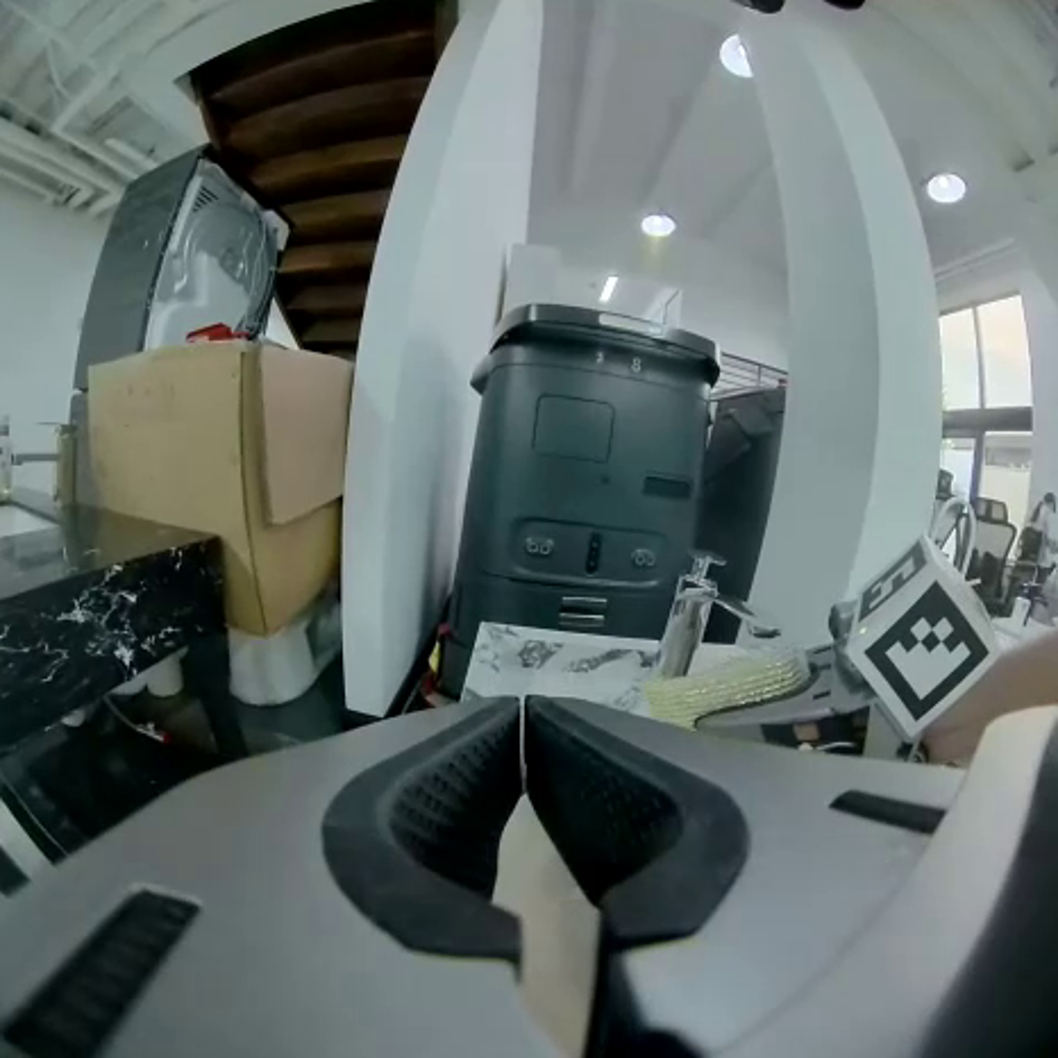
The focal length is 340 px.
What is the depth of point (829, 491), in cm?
48.6
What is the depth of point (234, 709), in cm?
49.0
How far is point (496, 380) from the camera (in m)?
0.728
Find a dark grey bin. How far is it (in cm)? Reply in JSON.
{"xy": [580, 500], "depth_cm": 71.6}
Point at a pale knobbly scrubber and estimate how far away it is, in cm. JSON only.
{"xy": [725, 686], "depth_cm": 21.6}
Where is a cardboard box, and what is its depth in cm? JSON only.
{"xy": [216, 466], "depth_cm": 40.5}
